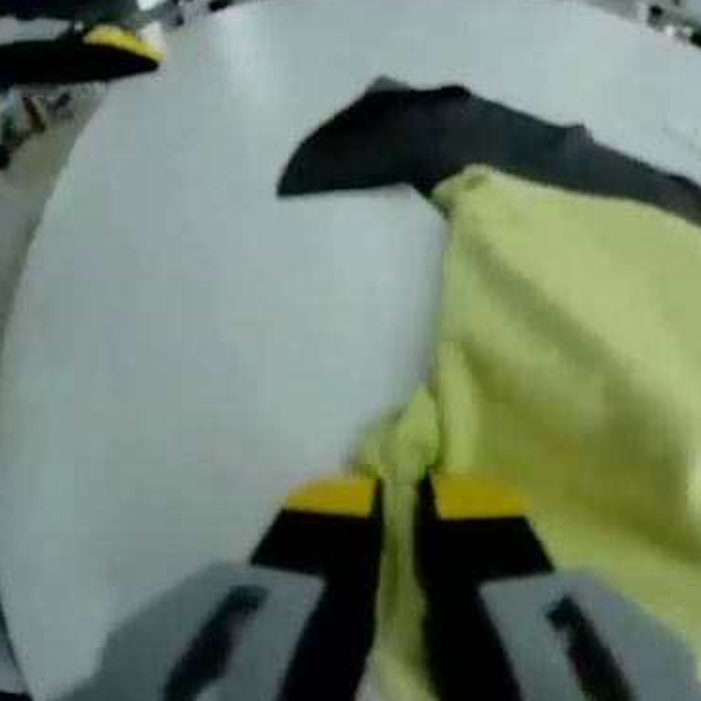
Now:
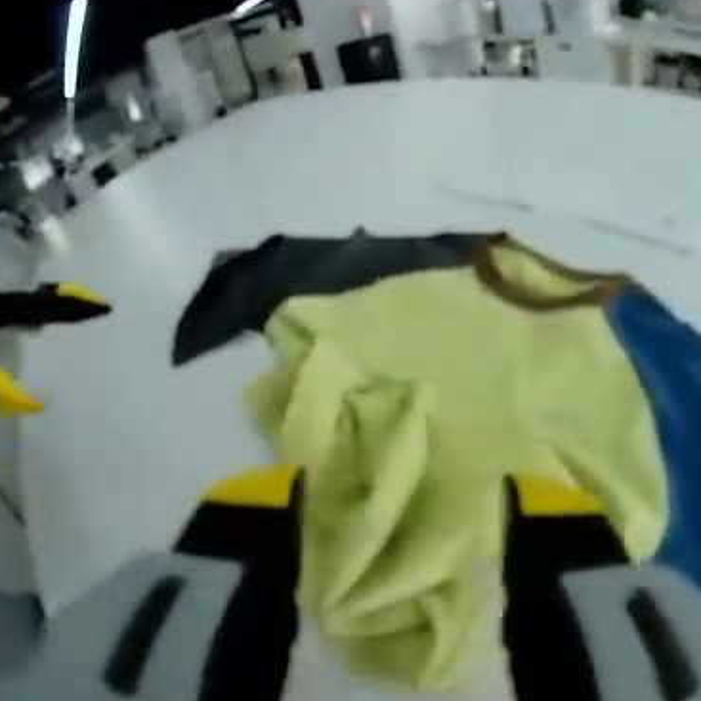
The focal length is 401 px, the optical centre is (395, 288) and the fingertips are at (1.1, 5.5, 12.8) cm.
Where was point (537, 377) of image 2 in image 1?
out of view
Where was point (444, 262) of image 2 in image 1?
[688, 214]
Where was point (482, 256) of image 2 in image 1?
out of view
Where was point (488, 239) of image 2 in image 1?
out of view
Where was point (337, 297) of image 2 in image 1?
[550, 191]
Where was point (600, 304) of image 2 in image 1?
out of view
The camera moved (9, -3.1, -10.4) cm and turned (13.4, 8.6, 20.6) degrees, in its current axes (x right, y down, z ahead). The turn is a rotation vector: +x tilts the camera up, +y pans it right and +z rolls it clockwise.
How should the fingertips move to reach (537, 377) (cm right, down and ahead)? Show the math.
Match in image 1: out of view, so can't triangulate
Estimated depth ≈ 22.8 cm
Right of the camera ≈ 8.6 cm
Down from the camera ≈ 5.4 cm
Offset = (right, down, depth) − fingertips = (8.6, 5.4, 22.8) − (1.1, 5.5, 12.8) = (7.5, -0.1, 10.0) cm
If I closed now, would that point be between the fingertips? no
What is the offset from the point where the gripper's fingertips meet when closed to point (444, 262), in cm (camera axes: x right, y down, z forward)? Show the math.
Match in image 1: (688, 214)
Lens distortion: too large to triangulate
Estimated depth ≈ 34.1 cm
Right of the camera = (x − centre x) × depth ÷ focal length = (444 − 395) × 34.1 ÷ 401 = 4.2 cm
Down from the camera = (y − centre y) × depth ÷ focal length = (262 − 288) × 34.1 ÷ 401 = -2.2 cm
Offset = (right, down, depth) − fingertips = (4.2, -2.2, 34.1) − (1.1, 5.5, 12.8) = (3.1, -7.7, 21.3) cm
If I closed now, would that point be between the fingertips? no
